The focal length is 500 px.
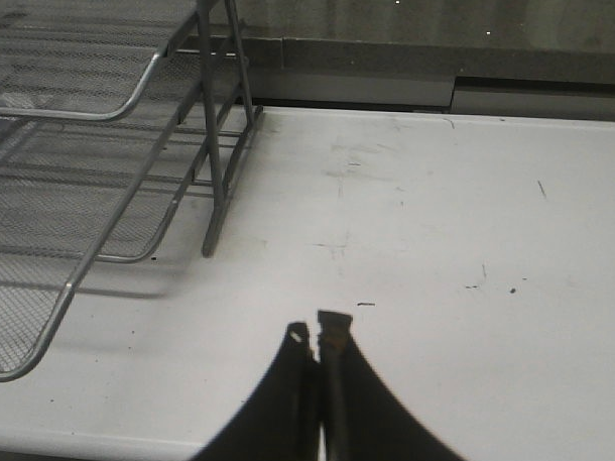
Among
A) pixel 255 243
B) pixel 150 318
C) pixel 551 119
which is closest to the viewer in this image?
pixel 150 318

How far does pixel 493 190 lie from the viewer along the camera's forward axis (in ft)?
1.77

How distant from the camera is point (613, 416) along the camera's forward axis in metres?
0.35

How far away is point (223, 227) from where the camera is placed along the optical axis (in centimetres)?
49.4

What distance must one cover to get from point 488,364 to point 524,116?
1.330 ft

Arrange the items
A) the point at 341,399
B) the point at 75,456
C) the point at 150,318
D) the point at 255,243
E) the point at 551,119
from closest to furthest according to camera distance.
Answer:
1. the point at 341,399
2. the point at 75,456
3. the point at 150,318
4. the point at 255,243
5. the point at 551,119

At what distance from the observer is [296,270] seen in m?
0.45

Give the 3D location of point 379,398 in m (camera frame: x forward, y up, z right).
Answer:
(0.080, -0.027, 0.011)

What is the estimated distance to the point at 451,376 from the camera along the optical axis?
0.37m

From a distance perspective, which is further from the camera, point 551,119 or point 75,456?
point 551,119

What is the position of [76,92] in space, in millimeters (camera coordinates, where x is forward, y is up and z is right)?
(370, 102, -171)

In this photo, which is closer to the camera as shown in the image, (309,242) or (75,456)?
(75,456)

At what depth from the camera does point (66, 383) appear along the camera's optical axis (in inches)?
14.36

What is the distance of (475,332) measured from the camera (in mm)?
399

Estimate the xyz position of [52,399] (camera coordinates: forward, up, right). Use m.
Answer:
(0.355, -0.119, -0.179)

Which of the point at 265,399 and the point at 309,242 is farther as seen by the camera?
the point at 309,242

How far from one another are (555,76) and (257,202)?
1.297 ft

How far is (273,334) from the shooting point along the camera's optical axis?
398mm

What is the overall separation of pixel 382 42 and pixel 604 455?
0.48 metres

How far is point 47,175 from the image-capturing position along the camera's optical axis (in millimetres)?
540

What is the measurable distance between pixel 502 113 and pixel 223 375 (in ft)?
1.66

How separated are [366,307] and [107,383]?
20.7cm

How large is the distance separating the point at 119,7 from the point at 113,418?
39.3 cm
